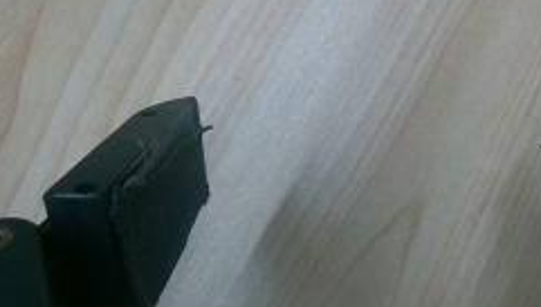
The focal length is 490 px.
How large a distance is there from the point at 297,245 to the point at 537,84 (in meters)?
0.070

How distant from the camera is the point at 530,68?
11.1 cm

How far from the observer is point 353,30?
0.129 meters

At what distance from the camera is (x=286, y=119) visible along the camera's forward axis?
126mm

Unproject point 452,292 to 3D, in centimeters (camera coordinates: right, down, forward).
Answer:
(4.0, 3.0, 10.2)

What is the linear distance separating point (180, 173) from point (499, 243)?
2.72 inches

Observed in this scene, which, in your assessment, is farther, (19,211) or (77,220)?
(19,211)

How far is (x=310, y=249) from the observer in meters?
0.114

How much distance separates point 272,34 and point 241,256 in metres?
0.060

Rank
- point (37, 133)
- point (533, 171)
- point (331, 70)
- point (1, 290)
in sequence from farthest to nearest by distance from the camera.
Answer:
point (37, 133) > point (331, 70) > point (533, 171) > point (1, 290)

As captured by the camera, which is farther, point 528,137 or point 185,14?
point 185,14

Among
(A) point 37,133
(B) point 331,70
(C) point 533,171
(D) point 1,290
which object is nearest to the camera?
(D) point 1,290

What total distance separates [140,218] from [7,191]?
83 millimetres

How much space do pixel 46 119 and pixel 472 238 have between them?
0.120 m

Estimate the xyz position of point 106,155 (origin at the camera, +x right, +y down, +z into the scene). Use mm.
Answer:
(-26, 0, 83)

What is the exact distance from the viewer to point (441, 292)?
103 millimetres

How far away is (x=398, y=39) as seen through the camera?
124 mm

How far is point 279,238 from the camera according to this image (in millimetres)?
118

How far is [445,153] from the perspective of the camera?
111 mm

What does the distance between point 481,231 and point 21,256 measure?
0.283ft

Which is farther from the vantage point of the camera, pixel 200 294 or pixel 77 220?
pixel 200 294

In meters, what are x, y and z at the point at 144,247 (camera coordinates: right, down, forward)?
(-0.019, 0.015, 0.081)

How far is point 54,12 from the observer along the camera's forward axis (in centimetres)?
16.2
